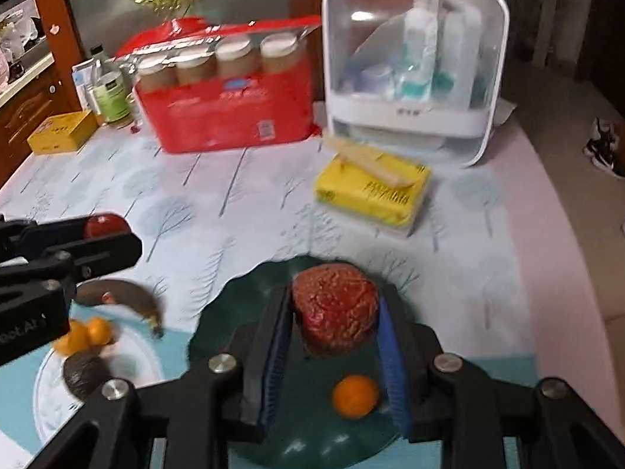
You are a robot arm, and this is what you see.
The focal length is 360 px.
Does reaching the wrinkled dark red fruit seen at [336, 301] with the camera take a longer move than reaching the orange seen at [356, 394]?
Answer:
no
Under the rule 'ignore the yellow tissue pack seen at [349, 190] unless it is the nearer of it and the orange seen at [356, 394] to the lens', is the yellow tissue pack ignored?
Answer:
yes
